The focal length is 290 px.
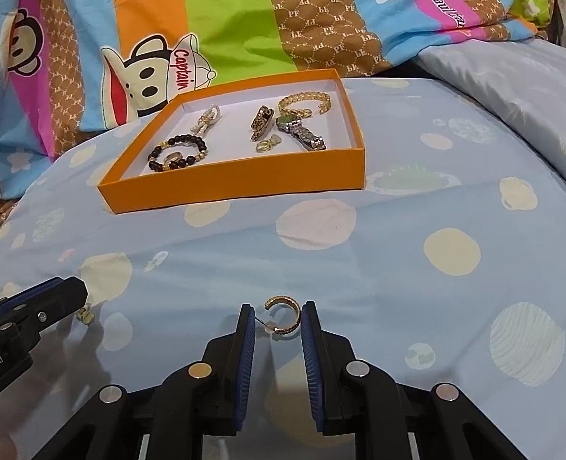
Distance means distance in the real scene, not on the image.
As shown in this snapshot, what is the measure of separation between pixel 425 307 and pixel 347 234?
0.063 m

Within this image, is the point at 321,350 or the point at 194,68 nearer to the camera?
the point at 321,350

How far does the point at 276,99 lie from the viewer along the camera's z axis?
0.341 metres

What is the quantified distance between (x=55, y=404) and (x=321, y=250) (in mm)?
193

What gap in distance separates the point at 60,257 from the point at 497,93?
46.4cm

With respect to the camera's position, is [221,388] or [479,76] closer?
[221,388]

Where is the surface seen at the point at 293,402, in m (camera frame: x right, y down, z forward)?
(0.005, 0.073, 0.111)

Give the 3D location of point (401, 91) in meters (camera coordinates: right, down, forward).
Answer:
(0.148, -0.173, 0.320)

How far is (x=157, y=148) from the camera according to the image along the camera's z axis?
29.1 centimetres

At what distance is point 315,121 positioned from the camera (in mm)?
283

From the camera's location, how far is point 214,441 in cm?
10.1

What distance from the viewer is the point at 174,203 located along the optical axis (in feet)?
0.718

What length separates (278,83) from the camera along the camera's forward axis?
0.340m

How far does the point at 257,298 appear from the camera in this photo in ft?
0.498

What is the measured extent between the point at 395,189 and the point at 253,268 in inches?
4.29

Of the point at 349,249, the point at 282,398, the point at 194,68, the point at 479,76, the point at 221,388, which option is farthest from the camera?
the point at 194,68

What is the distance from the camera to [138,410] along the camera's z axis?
0.063 meters

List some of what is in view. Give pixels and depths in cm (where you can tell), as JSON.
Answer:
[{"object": "gold C-shaped earring", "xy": [284, 316], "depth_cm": 13.9}, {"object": "pale blue folded cover", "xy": [563, 111]}, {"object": "gold chain bracelet", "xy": [305, 102]}, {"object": "watch", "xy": [303, 133], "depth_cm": 25.2}, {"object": "black bead bracelet", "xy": [179, 152]}, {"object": "sheet", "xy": [420, 254], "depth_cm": 15.2}]
